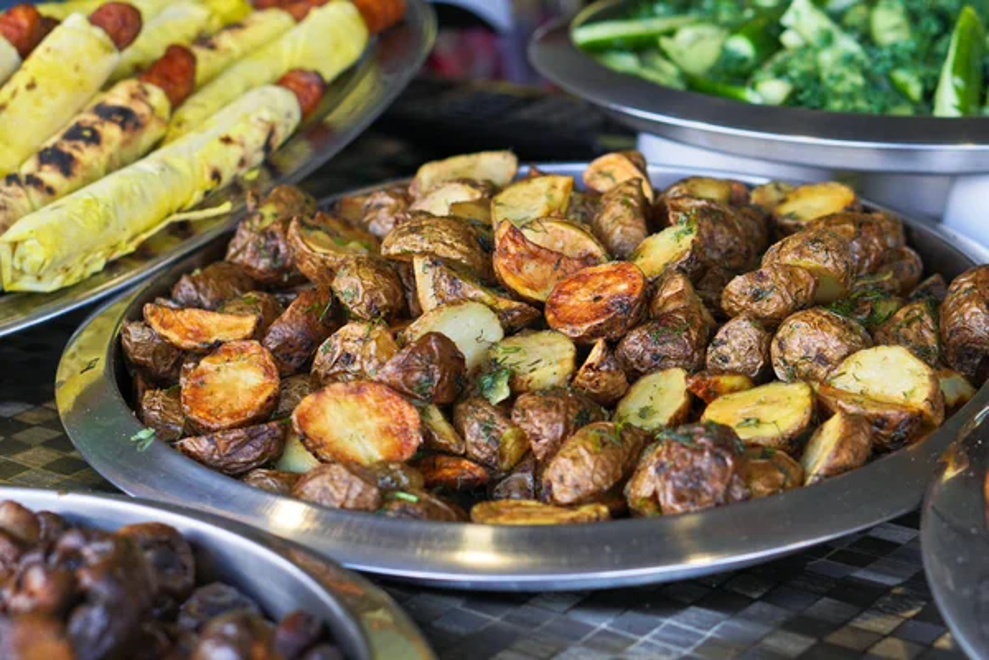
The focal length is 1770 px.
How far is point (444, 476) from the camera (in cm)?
74.9
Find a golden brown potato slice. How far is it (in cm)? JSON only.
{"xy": [534, 513], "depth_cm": 70.7}
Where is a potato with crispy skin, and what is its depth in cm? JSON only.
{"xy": [358, 423], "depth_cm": 74.2}
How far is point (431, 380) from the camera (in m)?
0.755
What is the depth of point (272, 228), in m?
0.917
